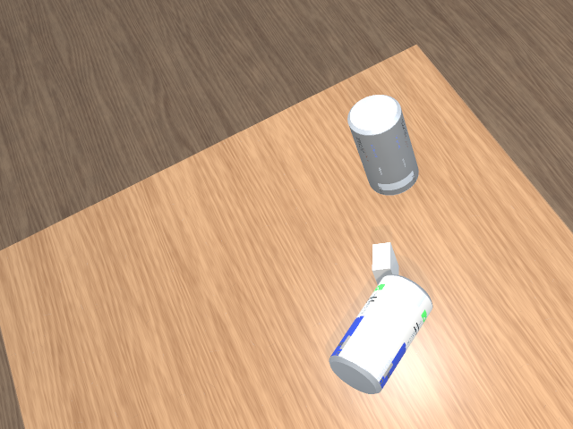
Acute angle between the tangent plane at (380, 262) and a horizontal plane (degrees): 0 deg
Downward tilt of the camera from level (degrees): 48 deg
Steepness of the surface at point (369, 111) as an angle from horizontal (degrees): 0 deg
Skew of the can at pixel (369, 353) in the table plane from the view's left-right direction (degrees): 55 deg
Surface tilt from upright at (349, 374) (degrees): 0 deg
